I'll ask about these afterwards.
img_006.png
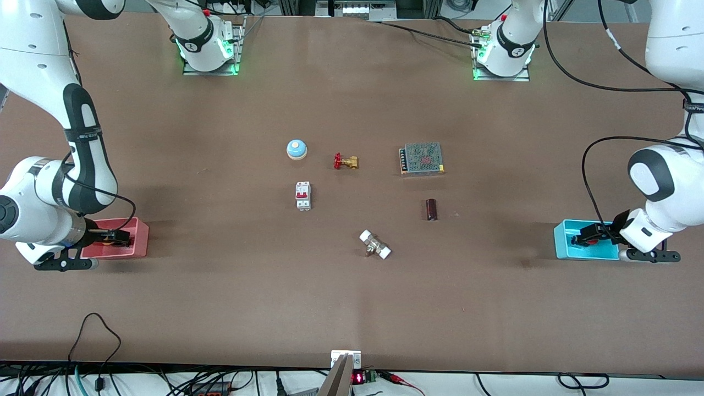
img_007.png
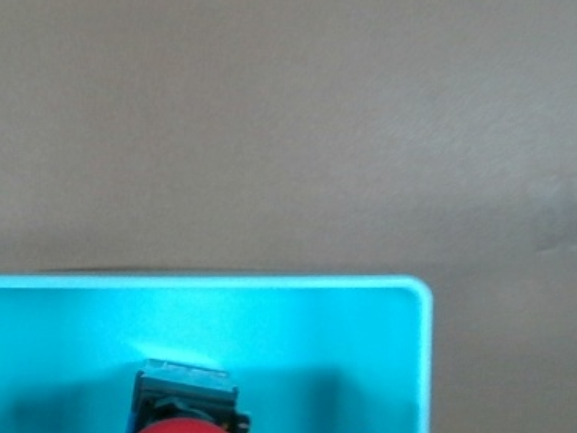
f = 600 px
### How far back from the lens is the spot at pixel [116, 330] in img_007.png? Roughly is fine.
23 centimeters.

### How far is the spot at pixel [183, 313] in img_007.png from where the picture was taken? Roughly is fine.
23 centimeters.

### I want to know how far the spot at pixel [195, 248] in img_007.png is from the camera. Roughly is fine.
23 centimeters.

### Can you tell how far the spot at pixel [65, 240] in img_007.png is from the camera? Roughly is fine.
22 centimeters.

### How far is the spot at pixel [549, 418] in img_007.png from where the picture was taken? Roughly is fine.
26 centimeters.

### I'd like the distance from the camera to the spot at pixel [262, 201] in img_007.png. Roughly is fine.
24 centimeters.

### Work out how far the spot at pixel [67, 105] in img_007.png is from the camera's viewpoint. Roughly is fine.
22 centimeters.

